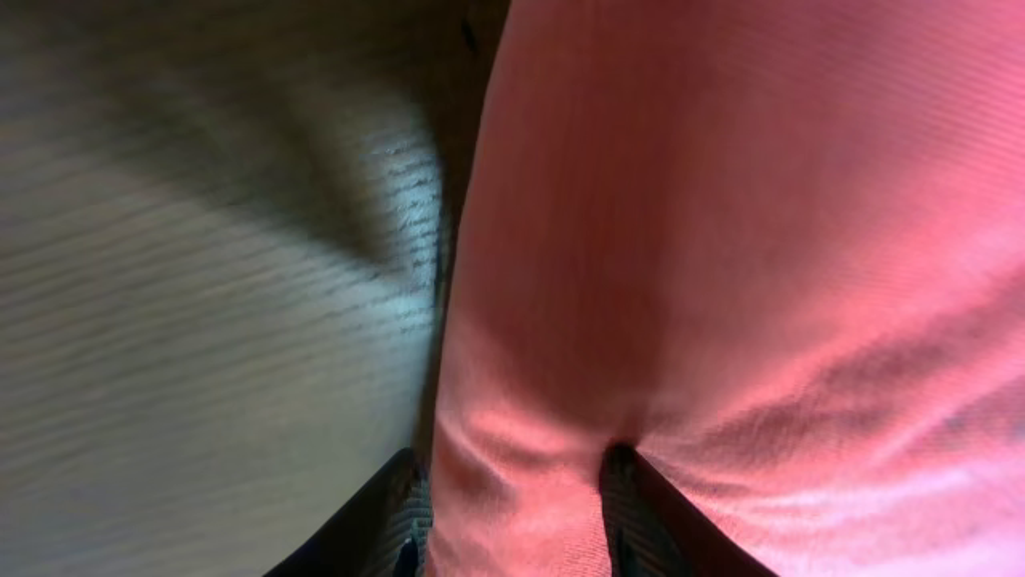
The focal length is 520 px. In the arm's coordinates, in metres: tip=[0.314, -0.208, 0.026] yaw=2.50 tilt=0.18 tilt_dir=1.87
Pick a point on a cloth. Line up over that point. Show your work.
Cloth: pixel (739, 287)
Where the gripper would land: (499, 407)
Gap right in the picture ≈ 0.048 m
Gap up in the picture ≈ 0.025 m
Picture right, in the arm's axes = (cos(yaw), sin(yaw)) = (cos(2.50), sin(2.50)) = (-0.801, 0.598)
Picture up, in the arm's axes = (-sin(yaw), cos(yaw)) = (-0.598, -0.801)
Move = gap right * picture right + gap up * picture up = 0.048 * (-0.801, 0.598) + 0.025 * (-0.598, -0.801) = (-0.053, 0.009) m
Goal = tip + move = (0.314, -0.208) + (-0.053, 0.009) = (0.261, -0.199) m
Distance to move = sqrt((-0.053)^2 + 0.009^2) = 0.054 m
Lined up to begin with (within 0.02 m)? 0.054 >= 0.02, so no
